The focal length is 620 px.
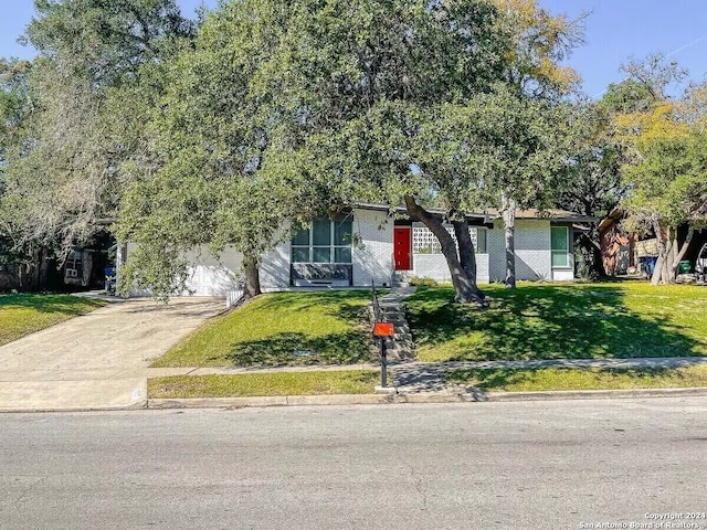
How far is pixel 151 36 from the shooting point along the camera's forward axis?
25625mm

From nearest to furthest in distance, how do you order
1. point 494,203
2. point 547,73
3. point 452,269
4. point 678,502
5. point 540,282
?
point 678,502 → point 494,203 → point 452,269 → point 547,73 → point 540,282

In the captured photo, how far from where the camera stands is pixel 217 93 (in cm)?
1215

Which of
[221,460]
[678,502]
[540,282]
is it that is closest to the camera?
[678,502]

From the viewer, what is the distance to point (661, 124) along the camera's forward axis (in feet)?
86.0

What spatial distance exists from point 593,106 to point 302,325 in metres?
17.4

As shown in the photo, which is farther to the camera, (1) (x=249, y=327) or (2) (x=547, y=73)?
(2) (x=547, y=73)

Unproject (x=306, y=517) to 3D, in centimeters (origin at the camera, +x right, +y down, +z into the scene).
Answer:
(-37, 200, 489)

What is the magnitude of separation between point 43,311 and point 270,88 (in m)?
14.4

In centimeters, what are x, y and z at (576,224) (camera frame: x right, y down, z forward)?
(1182, -214, 3275)

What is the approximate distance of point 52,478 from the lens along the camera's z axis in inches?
243

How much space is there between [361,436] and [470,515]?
3163mm

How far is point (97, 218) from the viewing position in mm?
22672

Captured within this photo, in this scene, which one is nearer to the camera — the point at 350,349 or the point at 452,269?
the point at 350,349

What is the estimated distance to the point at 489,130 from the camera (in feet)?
35.1

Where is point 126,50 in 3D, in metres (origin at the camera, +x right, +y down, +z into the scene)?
(-9.29, -8.79, 25.23)

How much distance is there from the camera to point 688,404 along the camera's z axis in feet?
33.4

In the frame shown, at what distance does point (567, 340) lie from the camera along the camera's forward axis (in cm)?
1515

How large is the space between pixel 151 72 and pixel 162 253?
10.3 meters

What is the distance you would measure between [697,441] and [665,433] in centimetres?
49

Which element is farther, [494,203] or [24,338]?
[24,338]

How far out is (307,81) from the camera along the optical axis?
10945mm

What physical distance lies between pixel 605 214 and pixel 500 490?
3565 cm
